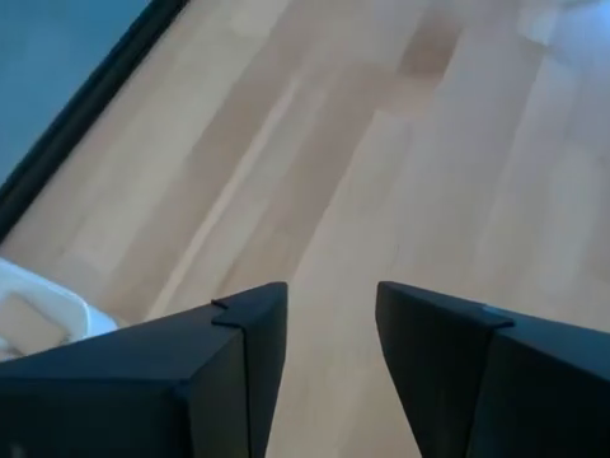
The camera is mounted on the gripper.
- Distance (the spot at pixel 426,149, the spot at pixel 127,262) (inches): 11.8
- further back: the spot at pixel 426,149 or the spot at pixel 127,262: spot at pixel 426,149
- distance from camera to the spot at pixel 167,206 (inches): 14.6
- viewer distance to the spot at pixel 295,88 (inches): 16.8
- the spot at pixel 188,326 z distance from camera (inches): 2.6
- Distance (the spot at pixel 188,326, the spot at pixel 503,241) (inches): 14.9
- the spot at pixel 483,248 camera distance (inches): 15.0
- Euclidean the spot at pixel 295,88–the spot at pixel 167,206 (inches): 7.0
